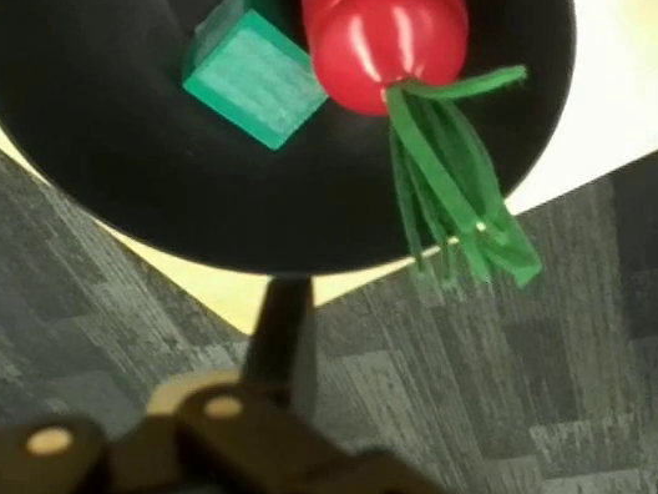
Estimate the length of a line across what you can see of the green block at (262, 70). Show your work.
Real size ~ 4.7 cm
Opposite edges: (206, 20), (311, 114)
Apparent size = sqrt((311 - 206)**2 + (114 - 20)**2) = 141 px
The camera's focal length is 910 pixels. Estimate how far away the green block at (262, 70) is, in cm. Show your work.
Distance from the camera = focal length * real size / apparent size = 910 * 4.7 / 141 = 30.3 cm
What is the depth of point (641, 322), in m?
1.654
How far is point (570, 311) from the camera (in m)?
1.630
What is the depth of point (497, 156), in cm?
29.7
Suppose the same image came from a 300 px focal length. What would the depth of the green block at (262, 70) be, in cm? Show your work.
Distance from the camera = focal length * real size / apparent size = 300 * 4.7 / 141 = 10.0 cm
